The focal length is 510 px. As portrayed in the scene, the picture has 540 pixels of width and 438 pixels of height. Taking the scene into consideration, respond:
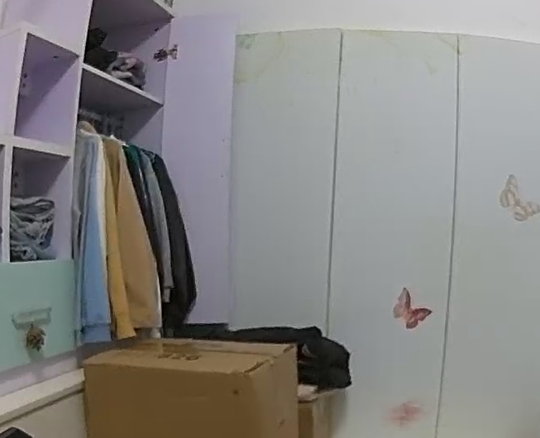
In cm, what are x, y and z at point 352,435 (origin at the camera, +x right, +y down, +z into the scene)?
(28.2, 74.4, 163.6)

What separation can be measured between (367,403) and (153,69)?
1437 mm

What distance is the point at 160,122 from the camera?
1.809 metres

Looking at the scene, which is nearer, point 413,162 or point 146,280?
point 146,280

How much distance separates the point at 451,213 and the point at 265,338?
724 millimetres

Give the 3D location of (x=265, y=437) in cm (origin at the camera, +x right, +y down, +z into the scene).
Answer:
(-1.4, 45.9, 101.4)

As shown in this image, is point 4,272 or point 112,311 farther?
point 112,311

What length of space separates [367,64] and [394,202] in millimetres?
505

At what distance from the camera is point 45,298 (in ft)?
3.861

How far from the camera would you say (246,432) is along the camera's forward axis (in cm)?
98.4

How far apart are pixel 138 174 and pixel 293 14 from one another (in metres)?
0.832

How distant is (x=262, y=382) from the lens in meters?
1.037

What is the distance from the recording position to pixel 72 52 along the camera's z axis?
1.319 meters

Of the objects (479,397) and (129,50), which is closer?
(479,397)

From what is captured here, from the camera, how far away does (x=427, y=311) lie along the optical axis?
5.274 ft

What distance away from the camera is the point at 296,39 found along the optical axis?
5.925 feet

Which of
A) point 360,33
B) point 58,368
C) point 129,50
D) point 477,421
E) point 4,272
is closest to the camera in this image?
point 4,272

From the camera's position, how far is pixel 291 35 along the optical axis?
5.949 ft

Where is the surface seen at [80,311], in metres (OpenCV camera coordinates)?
(-0.500, 0.217, 1.269)

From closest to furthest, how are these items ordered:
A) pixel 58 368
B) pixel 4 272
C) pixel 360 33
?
pixel 4 272 < pixel 58 368 < pixel 360 33

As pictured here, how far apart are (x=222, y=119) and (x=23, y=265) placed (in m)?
0.902

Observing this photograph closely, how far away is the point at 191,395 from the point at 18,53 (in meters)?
0.922

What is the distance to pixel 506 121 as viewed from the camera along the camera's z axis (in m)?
1.583
